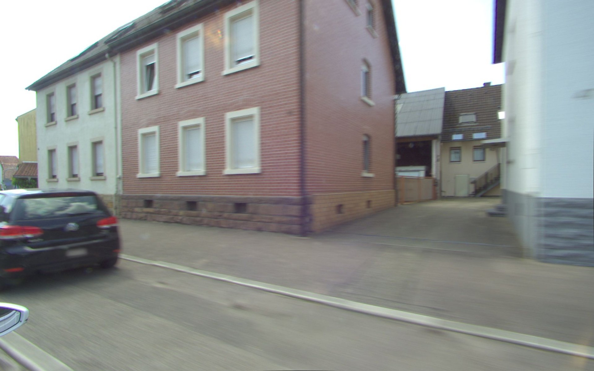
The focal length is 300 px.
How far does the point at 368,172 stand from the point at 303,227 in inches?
239

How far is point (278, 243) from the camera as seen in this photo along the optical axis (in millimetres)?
7193

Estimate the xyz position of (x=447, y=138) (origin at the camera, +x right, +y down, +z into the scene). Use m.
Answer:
(12.28, -4.18, 24.92)

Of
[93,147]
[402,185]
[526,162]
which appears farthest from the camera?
[402,185]

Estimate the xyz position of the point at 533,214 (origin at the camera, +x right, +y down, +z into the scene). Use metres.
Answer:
(4.29, 0.41, 5.51)

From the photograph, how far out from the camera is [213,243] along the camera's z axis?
7.25 m

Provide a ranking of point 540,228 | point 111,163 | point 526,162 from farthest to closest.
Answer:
point 111,163 > point 526,162 > point 540,228

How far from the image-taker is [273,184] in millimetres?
8547

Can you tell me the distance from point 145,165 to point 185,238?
18.2 ft

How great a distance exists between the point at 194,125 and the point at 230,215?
3371mm

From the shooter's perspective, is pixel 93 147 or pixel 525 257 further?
pixel 93 147

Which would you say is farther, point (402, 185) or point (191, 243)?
point (402, 185)

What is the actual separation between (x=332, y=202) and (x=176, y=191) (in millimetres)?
5632

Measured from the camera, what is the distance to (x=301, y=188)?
8170 millimetres

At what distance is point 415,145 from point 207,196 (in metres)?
19.5

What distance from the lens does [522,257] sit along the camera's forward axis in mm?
5780

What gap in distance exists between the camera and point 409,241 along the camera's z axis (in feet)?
24.6

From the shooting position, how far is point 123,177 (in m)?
12.7

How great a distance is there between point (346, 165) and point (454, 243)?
15.1 feet

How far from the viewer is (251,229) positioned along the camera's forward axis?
29.3ft

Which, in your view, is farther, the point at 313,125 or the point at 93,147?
the point at 93,147

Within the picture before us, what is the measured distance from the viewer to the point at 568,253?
5.12 meters

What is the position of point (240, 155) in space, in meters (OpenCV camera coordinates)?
(-1.77, -1.08, 9.42)
